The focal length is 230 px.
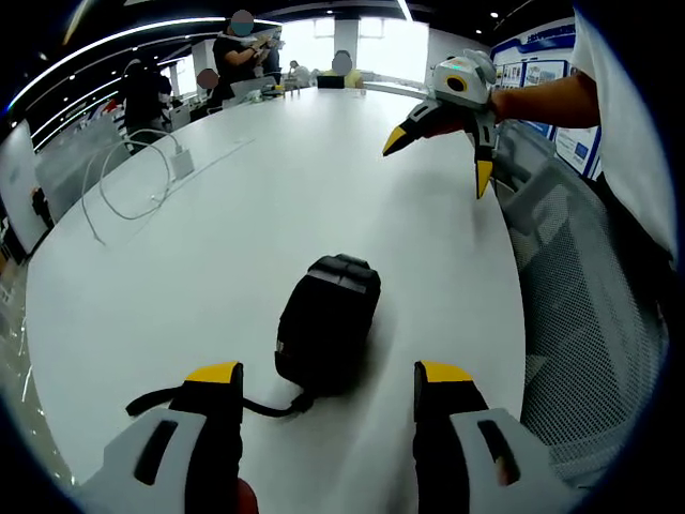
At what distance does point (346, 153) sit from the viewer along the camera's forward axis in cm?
43.7

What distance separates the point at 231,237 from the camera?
26.0 centimetres

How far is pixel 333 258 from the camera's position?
13.4 centimetres

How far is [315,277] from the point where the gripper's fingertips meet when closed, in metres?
0.052

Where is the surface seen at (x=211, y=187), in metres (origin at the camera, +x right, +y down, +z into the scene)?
(-0.222, -0.129, 0.341)

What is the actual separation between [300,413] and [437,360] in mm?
122

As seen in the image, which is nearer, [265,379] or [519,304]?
[265,379]

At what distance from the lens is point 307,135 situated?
520 millimetres

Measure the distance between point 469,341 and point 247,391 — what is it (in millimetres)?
202

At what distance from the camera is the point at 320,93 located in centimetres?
120.6

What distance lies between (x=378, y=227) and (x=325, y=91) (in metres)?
1.578

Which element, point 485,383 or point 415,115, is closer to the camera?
point 485,383

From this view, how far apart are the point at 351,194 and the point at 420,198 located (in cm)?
11.0

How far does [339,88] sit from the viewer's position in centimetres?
157.8

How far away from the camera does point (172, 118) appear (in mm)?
1846

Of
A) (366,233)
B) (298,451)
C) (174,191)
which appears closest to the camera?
(298,451)

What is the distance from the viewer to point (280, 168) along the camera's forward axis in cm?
38.2

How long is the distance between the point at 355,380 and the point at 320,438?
2.16 inches

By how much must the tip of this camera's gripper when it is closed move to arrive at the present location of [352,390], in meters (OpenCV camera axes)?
(0.008, 0.041, 0.039)

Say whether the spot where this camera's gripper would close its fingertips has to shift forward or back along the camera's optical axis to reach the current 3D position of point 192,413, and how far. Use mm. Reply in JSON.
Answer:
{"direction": "back", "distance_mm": 62}

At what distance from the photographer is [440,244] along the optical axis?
266mm

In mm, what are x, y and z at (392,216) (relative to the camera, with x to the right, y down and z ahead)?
(74, -60, 297)

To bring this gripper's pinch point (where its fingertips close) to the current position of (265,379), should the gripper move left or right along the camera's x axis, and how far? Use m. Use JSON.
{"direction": "left", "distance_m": 0.060}

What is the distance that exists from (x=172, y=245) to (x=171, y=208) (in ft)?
0.355

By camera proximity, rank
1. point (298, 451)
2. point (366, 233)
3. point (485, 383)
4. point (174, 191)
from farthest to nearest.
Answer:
point (174, 191), point (366, 233), point (485, 383), point (298, 451)

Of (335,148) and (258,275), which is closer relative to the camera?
(258,275)

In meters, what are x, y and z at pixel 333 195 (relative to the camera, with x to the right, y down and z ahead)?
(-0.006, -0.096, 0.324)
